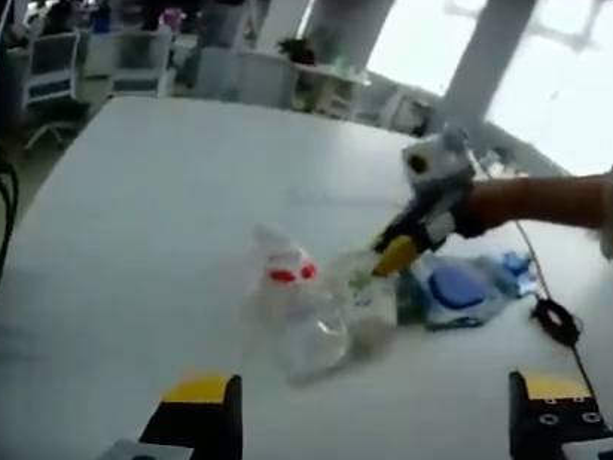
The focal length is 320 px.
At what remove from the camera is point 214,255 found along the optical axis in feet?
1.188

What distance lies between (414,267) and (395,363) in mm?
166

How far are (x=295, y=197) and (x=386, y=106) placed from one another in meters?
2.837

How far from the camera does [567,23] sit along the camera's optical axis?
1588 millimetres

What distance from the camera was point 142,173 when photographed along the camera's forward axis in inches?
18.47

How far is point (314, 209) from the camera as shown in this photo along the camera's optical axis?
0.515 meters

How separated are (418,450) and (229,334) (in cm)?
19.9

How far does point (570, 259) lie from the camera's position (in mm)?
688

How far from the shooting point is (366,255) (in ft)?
1.062

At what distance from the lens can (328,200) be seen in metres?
0.551

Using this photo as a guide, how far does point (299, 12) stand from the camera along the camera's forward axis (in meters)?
4.679

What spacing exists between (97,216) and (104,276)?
0.114 metres

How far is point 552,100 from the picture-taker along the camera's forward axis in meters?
1.896

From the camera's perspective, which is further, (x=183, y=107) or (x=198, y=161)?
(x=183, y=107)

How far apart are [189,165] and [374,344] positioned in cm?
42.4

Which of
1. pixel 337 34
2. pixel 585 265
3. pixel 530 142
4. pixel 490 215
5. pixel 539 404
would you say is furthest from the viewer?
pixel 337 34

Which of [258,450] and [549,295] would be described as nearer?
[258,450]

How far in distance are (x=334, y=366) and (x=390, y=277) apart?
10.8 centimetres

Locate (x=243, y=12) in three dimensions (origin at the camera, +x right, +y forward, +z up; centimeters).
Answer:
(-59.1, 205.6, 171.0)

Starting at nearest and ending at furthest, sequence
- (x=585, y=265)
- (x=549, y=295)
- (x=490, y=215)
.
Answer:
(x=490, y=215) < (x=549, y=295) < (x=585, y=265)

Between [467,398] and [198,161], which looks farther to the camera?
[198,161]

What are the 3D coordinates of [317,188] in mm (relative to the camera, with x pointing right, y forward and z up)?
(20, 579, 76)

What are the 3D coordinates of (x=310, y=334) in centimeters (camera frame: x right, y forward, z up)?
(0.1, 27.2, -9.3)
